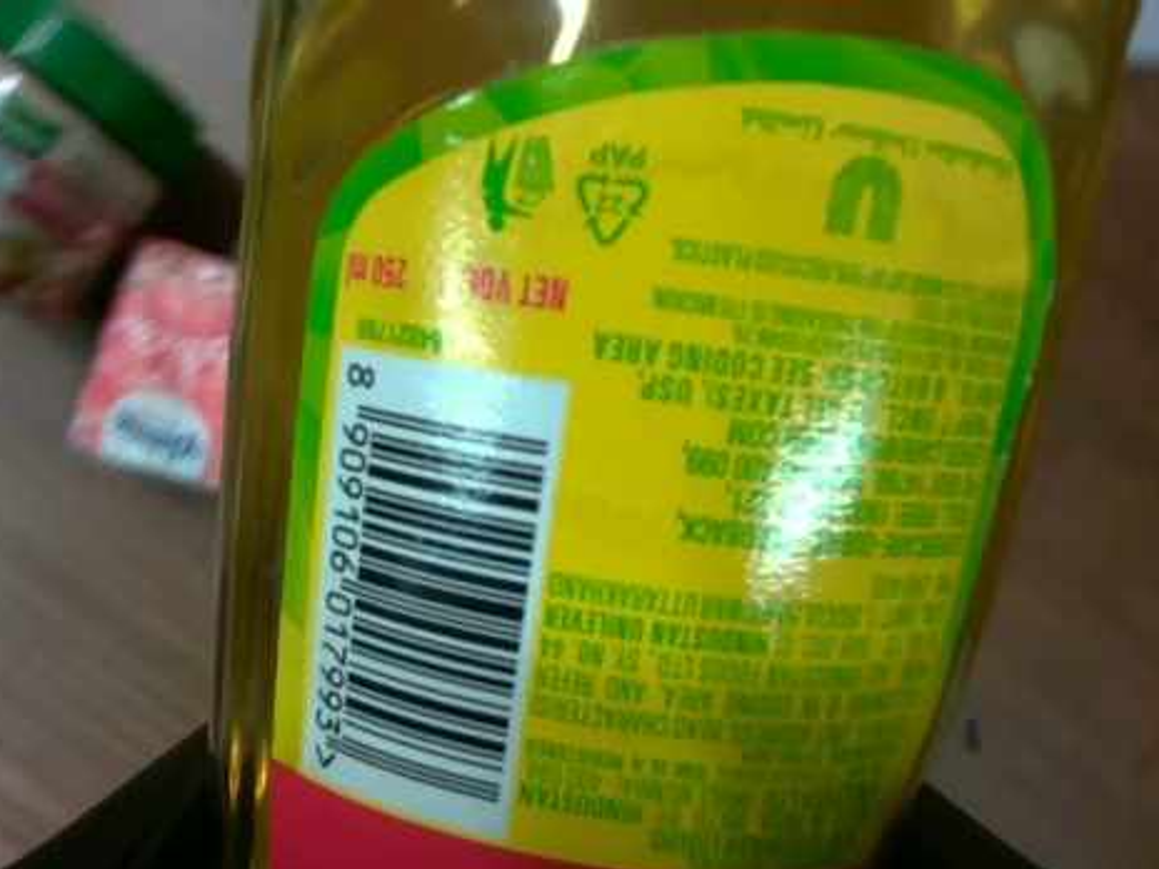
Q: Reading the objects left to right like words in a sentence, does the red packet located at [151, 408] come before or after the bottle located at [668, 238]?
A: before
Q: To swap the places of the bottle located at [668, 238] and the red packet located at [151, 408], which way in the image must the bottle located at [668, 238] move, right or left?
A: left
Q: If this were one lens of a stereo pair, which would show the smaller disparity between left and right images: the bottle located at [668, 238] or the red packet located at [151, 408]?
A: the red packet
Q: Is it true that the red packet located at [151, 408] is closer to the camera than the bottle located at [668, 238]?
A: no
